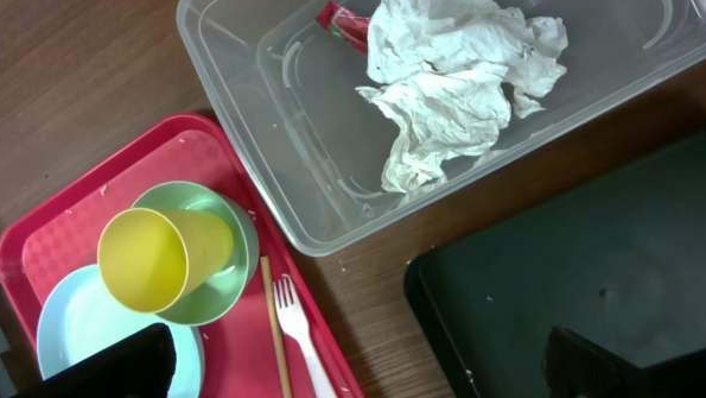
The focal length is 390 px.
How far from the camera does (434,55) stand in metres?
0.272

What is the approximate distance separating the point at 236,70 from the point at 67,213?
0.261m

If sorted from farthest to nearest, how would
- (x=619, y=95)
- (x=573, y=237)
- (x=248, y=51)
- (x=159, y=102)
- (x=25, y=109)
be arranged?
1. (x=25, y=109)
2. (x=159, y=102)
3. (x=248, y=51)
4. (x=573, y=237)
5. (x=619, y=95)

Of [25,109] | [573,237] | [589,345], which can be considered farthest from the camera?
[25,109]

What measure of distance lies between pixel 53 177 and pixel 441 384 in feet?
1.416

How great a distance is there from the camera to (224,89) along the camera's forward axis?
0.804 ft

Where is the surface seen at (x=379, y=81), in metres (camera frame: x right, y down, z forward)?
(0.020, -0.087, 0.287)

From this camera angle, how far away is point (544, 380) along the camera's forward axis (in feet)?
1.006

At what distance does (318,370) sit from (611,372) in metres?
0.306

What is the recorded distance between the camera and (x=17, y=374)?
16.78 inches

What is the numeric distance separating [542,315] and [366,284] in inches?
5.70

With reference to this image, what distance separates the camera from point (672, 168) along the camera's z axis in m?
0.275

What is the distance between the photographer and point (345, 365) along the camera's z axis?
0.329 metres

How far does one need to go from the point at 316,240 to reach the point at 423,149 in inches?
4.18

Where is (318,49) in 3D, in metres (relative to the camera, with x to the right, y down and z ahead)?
(-0.029, -0.125, 0.323)

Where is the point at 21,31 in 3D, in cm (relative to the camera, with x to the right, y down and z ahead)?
(-33.6, -17.0, 39.3)

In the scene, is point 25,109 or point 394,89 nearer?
point 394,89

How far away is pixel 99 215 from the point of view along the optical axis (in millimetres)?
384

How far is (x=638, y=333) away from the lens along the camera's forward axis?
0.288 m

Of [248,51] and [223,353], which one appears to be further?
[223,353]

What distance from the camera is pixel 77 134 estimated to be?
38.8cm

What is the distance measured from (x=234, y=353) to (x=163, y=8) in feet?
1.075

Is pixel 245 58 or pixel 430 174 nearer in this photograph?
pixel 430 174
